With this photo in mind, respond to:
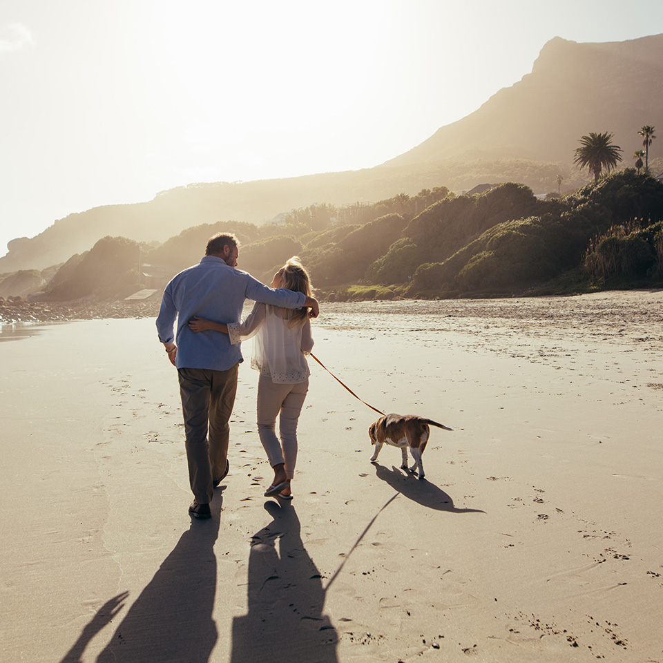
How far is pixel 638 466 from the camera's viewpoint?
12.7ft

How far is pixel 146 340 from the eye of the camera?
1412cm

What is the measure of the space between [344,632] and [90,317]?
1258 inches

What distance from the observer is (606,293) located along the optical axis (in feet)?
71.9

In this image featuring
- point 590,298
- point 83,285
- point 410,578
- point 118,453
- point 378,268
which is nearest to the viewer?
point 410,578

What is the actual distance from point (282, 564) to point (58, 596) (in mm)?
1146

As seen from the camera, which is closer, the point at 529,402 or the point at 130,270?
the point at 529,402

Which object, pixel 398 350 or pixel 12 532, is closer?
pixel 12 532

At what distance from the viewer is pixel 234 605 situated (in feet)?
7.66

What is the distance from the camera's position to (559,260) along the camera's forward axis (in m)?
31.9

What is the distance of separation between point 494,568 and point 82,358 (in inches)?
404

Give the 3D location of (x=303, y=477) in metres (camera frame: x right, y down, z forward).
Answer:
(-0.24, 1.23, 3.98)

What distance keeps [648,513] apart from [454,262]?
33555 millimetres

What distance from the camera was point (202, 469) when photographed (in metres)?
3.32

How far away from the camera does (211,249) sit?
351 centimetres

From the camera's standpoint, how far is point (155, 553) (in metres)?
2.83

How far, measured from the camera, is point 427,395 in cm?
645

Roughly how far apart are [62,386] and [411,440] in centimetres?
615

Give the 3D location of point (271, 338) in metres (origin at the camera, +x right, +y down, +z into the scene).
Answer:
(-0.45, 0.05, 3.55)

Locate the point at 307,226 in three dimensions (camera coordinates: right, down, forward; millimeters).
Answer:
(-3901, -17243, 77562)

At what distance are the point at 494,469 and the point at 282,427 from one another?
1833 mm

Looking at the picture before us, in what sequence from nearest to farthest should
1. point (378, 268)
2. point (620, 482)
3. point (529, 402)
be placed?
point (620, 482) → point (529, 402) → point (378, 268)

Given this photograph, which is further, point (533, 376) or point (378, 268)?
point (378, 268)
